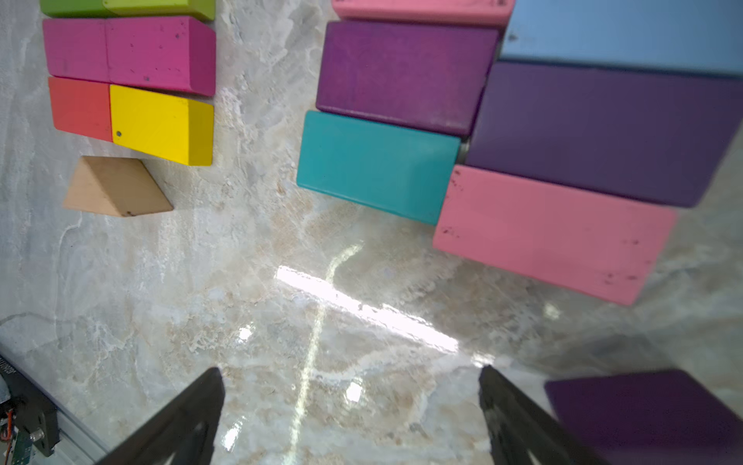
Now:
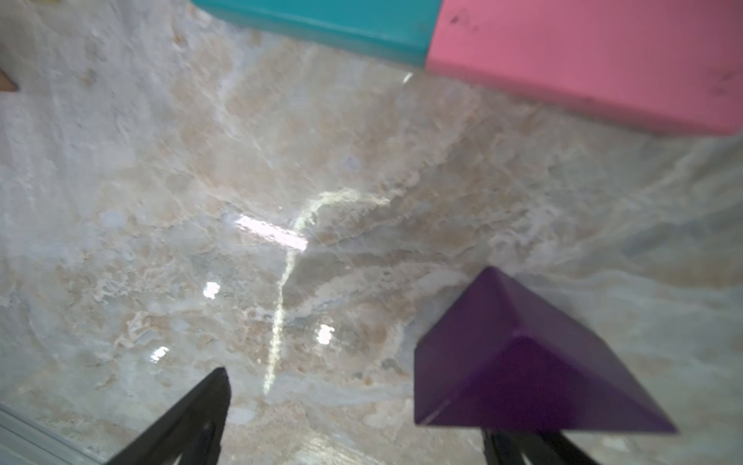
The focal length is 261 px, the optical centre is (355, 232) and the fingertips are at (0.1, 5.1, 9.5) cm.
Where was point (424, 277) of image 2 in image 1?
[442, 357]
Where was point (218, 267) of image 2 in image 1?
[286, 335]
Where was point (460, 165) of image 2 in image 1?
[463, 280]
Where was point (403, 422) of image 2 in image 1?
out of view
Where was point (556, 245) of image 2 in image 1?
[540, 343]
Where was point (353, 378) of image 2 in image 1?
[386, 437]
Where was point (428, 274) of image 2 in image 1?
[444, 355]
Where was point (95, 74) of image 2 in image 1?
[224, 204]
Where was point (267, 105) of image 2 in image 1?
[332, 232]
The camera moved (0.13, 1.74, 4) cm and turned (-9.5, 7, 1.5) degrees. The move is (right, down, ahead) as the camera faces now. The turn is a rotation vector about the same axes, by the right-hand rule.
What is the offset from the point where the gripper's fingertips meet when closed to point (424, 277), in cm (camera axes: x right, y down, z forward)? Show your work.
In image 1: (442, 357)
Lens distortion: small, but non-square pixels can throw off triangulation
Depth by eye ≈ 9.1 cm
Right of the camera = (x - centre x) * depth / focal length = (424 - 355) * 9.1 / 261 = 2.4 cm
Down from the camera = (y - centre y) * depth / focal length = (277 - 232) * 9.1 / 261 = 1.6 cm
Offset = (right, down, depth) - fingertips = (2.4, 1.6, 9.1) - (0.1, 5.1, 9.5) = (2.3, -3.5, -0.4) cm
Would closing now pinch that exact spot? no
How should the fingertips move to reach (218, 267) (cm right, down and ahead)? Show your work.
In image 1: (286, 335)
Lens distortion: small
Corrected for the turn = (286, 335) rotated by (9.5, -7, -1.5) degrees = (257, 293)
Shift in x = 257 - 218 = 39 px
Pixels from centre = 257 - 355 = -98 px
Depth = (focal length * move right - pixels from centre * move ahead) / shift = (261 * 0.13 - (-98) * 4) / 39 = (33.93 - (-392)) / 39 = 425.93 / 39 = 10.9 cm
Right of the camera = (x - centre x) * depth / focal length = (218 - 355) * 10.9 / 261 = -5.7 cm
Down from the camera = (y - centre y) * depth / focal length = (267 - 232) * 10.9 / 261 = 1.5 cm
Offset = (right, down, depth) - fingertips = (-5.7, 1.5, 10.9) - (0.1, 5.1, 9.5) = (-5.8, -3.6, 1.4) cm
Would closing now pinch that exact spot? no
